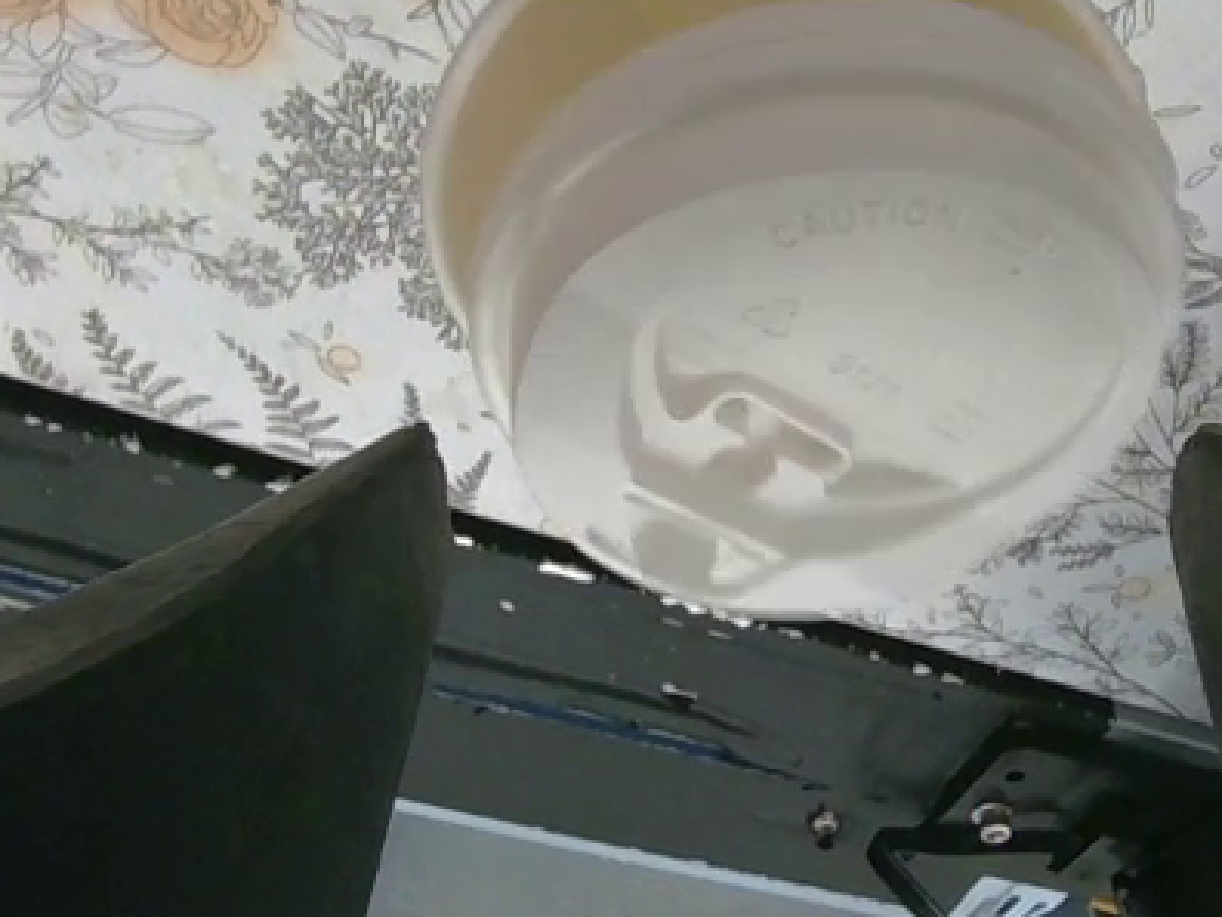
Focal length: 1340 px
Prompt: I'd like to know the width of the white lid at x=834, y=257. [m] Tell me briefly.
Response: Around 0.081m, I'd say.

